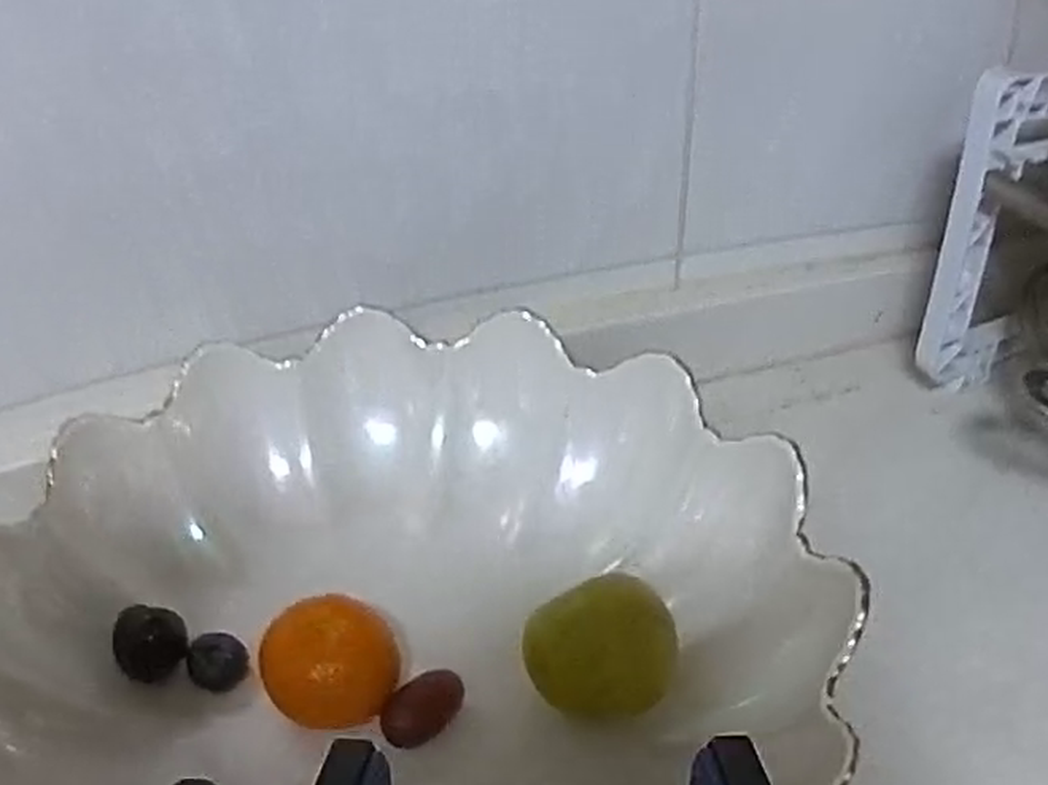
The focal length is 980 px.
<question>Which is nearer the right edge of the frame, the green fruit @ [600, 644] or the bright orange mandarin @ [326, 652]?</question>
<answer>the green fruit</answer>
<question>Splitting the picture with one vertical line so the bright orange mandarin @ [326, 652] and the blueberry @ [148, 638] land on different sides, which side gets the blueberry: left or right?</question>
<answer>left</answer>
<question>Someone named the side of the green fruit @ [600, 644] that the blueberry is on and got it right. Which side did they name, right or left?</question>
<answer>left</answer>
